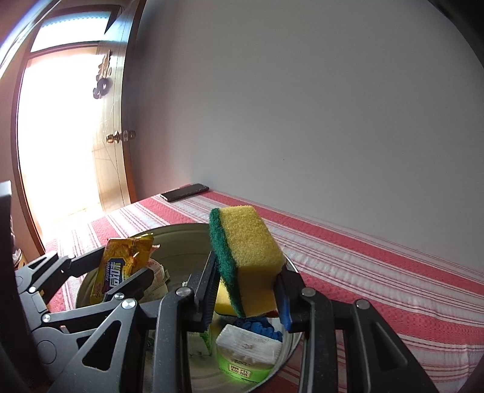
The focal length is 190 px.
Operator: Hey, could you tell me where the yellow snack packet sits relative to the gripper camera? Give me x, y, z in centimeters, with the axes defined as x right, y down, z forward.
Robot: (-11.5, 4.6, 14.8)
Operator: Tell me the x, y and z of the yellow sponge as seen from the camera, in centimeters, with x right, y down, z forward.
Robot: (0.4, 2.7, 9.5)
